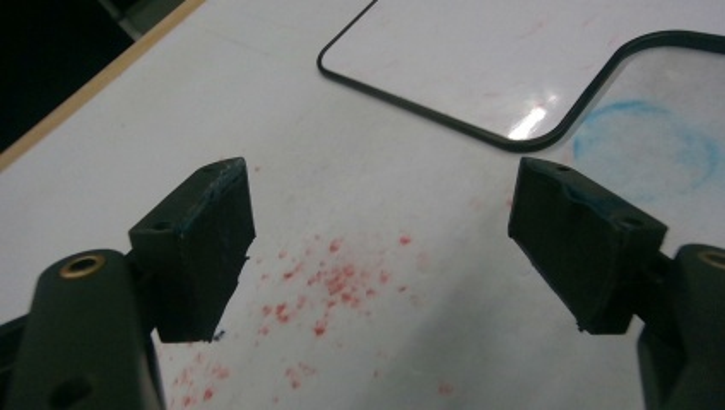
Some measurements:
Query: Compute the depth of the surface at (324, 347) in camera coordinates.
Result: 0.144 meters
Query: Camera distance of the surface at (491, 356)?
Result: 0.124 meters
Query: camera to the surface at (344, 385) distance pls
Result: 0.135 meters
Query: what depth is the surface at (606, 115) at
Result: 0.155 meters
